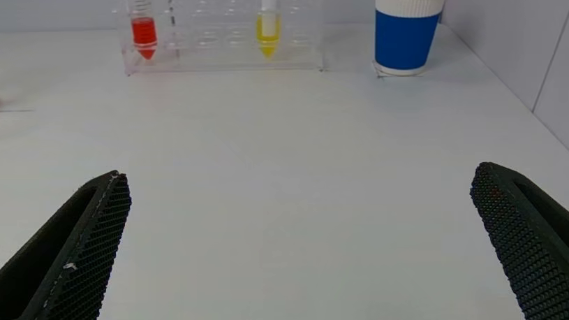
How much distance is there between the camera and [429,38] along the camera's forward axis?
513 mm

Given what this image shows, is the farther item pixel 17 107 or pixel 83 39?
pixel 83 39

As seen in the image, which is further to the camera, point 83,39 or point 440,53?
point 83,39

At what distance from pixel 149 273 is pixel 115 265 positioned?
0.023 meters

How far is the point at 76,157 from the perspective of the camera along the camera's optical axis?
396 mm

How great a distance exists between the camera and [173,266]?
11.36 inches

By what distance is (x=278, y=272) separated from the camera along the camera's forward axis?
285 millimetres

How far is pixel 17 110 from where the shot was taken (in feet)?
1.544

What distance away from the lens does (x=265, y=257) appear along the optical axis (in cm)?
29.5

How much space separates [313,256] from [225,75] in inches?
12.12

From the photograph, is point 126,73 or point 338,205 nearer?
point 338,205

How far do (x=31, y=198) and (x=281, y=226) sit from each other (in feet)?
0.654

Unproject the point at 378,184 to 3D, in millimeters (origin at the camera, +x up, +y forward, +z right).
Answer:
(-20, 363, 74)

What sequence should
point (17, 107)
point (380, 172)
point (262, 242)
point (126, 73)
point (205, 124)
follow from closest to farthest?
point (262, 242) < point (380, 172) < point (205, 124) < point (17, 107) < point (126, 73)

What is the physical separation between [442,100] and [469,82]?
63 mm

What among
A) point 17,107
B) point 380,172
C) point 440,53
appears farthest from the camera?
point 440,53

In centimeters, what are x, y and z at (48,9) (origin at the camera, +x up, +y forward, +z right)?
(22.1, 67.3, -34.8)

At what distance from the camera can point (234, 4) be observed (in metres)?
0.680

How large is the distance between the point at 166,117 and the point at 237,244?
20.2cm

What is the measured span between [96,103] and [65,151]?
3.74 inches

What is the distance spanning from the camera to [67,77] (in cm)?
53.9

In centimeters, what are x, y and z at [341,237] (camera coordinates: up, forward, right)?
(-5.4, 31.1, 3.9)

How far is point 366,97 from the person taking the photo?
1.611 ft
